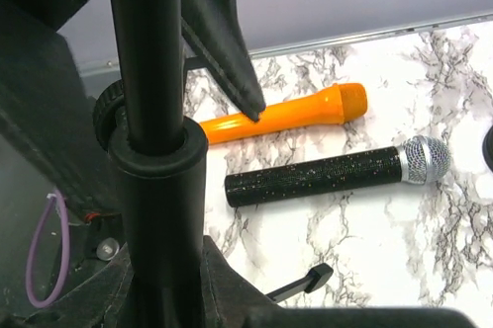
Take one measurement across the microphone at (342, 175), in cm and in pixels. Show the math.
Actual size ≈ 22.9 cm
Opposite edges: (228, 200), (450, 153)
Apparent size = √((450 - 228)² + (200 - 153)²) = 227 px
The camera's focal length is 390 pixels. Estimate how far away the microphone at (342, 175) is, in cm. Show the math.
Depth = focal length · actual size / apparent size = 390 · 22.9 / 227 = 39.3 cm
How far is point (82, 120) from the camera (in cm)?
11.7
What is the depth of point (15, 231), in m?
0.556
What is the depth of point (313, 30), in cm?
60.9
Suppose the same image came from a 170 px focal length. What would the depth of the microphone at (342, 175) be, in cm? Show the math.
Depth = focal length · actual size / apparent size = 170 · 22.9 / 227 = 17.1 cm
